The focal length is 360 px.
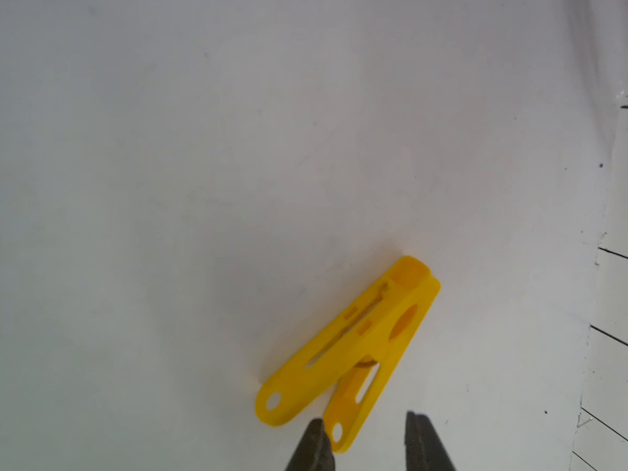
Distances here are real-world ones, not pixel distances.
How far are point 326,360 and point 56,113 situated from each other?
0.079m

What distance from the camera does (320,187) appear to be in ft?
0.307

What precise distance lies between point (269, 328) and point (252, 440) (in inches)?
1.32

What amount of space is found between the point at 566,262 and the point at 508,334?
0.055 m

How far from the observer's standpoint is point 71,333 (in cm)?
7.7

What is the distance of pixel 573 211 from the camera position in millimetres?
175

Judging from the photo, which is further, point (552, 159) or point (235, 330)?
point (552, 159)

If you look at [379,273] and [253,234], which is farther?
[379,273]

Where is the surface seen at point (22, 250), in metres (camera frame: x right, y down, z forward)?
(-0.050, 0.002, 0.069)

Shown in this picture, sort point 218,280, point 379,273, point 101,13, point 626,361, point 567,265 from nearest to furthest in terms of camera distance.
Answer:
1. point 101,13
2. point 218,280
3. point 379,273
4. point 567,265
5. point 626,361

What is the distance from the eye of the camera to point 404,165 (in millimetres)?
108

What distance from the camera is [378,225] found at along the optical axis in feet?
0.356

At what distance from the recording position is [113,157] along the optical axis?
0.071 m

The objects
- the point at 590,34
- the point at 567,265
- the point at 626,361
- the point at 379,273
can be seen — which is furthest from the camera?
the point at 626,361

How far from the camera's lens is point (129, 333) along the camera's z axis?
82 millimetres

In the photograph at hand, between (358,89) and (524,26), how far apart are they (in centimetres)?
7.7

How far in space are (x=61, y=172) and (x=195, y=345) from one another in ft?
0.145

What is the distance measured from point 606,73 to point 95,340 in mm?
218

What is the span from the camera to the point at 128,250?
0.252 ft

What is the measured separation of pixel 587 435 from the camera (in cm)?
27.9

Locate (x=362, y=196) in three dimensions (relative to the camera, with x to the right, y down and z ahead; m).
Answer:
(0.015, -0.011, 0.102)

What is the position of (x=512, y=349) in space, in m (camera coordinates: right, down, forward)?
(0.108, 0.058, 0.183)

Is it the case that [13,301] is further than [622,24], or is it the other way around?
[622,24]
